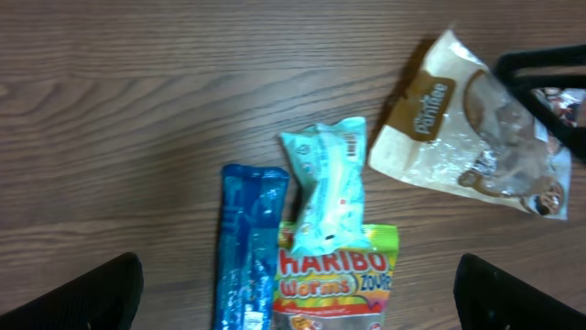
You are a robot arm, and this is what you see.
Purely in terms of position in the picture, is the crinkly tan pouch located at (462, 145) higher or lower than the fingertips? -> higher
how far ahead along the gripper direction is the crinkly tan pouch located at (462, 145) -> approximately 213 millimeters
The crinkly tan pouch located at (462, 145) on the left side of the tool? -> no
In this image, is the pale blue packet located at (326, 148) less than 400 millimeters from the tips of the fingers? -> yes
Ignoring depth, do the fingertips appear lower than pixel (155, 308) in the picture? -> no
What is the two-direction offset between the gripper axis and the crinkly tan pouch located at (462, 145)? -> right: 174 millimeters / down: 43 millimeters
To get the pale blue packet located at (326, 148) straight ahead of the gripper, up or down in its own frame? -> down
